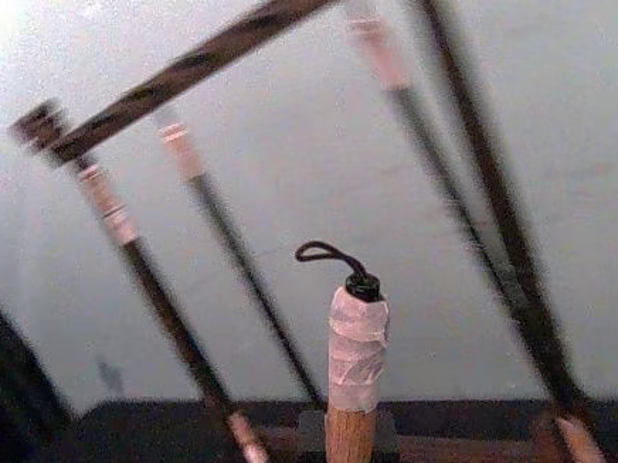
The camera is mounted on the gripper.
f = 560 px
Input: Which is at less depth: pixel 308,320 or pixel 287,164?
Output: pixel 287,164
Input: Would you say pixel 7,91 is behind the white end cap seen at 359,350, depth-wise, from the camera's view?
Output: yep
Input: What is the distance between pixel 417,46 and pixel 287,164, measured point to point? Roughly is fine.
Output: ~15 centimetres
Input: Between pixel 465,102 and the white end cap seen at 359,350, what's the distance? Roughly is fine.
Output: ~12 centimetres
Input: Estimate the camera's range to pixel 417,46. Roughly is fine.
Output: ~37 centimetres
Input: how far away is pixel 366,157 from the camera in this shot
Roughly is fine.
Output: ~43 centimetres
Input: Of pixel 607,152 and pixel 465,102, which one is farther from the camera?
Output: pixel 607,152
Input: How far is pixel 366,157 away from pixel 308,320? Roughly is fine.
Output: ~20 centimetres
